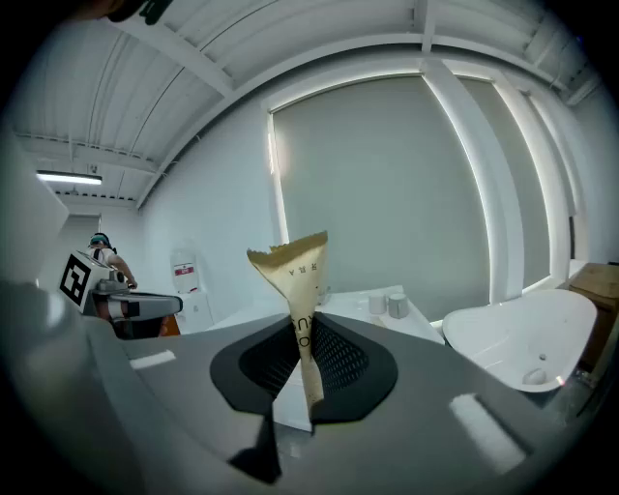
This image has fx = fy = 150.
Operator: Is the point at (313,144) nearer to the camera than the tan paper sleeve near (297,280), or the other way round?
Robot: The tan paper sleeve near (297,280) is the nearer one.
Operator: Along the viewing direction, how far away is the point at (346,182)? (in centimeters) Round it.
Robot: Around 97 centimeters.
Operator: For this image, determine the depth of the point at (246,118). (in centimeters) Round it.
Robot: Looks like 111 centimeters.
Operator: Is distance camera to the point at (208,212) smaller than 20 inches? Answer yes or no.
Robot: no
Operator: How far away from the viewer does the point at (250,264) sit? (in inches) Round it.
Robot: It's 42 inches away.
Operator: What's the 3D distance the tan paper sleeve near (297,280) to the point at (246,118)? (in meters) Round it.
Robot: Approximately 1.75 meters.
